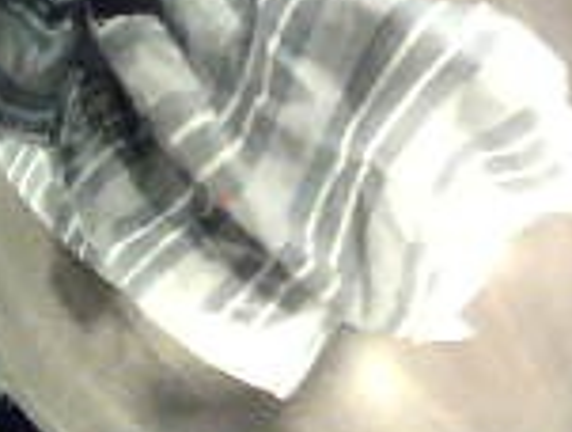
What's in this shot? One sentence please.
A blurry close-up of a crumpled white and grey striped cloth lying on a pale beige-grey surface, with a bright glare spot near the bottom.

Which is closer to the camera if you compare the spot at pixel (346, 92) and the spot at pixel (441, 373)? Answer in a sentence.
Comparing how far the spot at pixel (346, 92) and the spot at pixel (441, 373) are from the camera, the nearer is the spot at pixel (346, 92).

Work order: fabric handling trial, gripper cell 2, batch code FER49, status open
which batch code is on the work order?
FER49

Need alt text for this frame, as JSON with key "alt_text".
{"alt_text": "Rumpled striped fabric in white and grey on a light surface, seen up close and out of focus"}

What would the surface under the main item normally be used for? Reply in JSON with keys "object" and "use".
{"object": "flat pale surface, probably a tabletop", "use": "supporting items while they are handled or worked on"}

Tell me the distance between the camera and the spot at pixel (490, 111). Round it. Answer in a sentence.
The estimated depth of the spot at pixel (490, 111) from the camera is 8 cm.

